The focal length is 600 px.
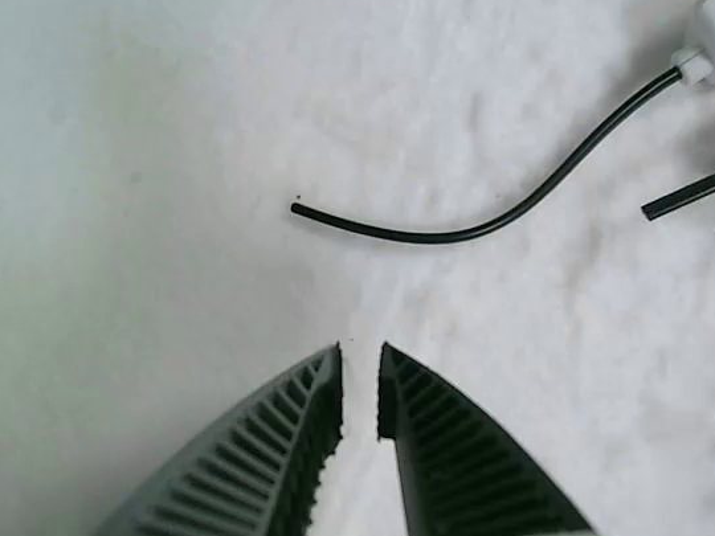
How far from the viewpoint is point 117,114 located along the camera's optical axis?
0.178 meters

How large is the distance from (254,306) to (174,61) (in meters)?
0.077

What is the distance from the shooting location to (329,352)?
0.129 m

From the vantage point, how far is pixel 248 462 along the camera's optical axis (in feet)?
0.307

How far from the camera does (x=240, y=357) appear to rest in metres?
0.166

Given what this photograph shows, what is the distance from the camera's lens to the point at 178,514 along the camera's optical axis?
0.084 meters

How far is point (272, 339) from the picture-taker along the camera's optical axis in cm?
16.5

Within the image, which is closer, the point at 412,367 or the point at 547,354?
the point at 412,367

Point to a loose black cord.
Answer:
(481, 229)

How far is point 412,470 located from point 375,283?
2.86 inches

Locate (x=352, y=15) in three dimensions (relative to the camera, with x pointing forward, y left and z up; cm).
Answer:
(17.2, 0.1, 7.3)

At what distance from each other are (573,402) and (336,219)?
78mm

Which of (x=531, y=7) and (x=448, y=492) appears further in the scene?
(x=531, y=7)

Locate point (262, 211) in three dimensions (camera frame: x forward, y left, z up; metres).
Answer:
(0.169, 0.027, 0.016)

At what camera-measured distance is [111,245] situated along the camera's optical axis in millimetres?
174

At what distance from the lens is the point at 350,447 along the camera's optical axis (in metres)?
0.160

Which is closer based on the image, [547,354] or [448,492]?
[448,492]

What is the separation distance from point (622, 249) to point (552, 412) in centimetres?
4.6
